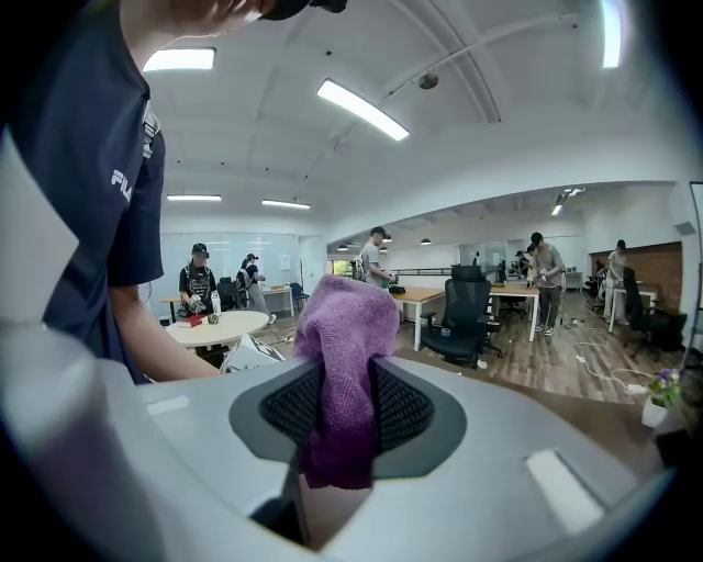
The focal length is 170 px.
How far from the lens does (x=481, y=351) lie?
124.2 centimetres

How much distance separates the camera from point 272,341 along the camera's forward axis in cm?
260.6

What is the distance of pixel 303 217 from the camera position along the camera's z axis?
5.240m

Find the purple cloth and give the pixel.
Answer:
[349,328]

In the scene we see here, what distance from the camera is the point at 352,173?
4023 millimetres

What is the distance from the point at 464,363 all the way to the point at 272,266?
4.982 meters

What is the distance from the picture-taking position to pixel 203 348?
2.972 feet

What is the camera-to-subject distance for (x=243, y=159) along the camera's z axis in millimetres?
2939

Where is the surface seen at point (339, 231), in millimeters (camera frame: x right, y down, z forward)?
(-389, -1389, 5192)

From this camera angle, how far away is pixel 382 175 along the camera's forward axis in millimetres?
3538

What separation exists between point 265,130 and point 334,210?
327.4 centimetres

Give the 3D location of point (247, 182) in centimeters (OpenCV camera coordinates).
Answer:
(-285.8, -251.5, 376.9)

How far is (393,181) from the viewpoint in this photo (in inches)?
131.17

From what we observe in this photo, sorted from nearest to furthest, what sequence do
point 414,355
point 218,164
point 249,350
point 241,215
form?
point 249,350 < point 414,355 < point 218,164 < point 241,215

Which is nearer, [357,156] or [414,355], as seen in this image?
[414,355]

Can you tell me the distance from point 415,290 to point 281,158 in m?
4.006

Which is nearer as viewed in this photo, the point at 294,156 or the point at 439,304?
the point at 439,304

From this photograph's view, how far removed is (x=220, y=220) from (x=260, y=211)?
119.9 centimetres
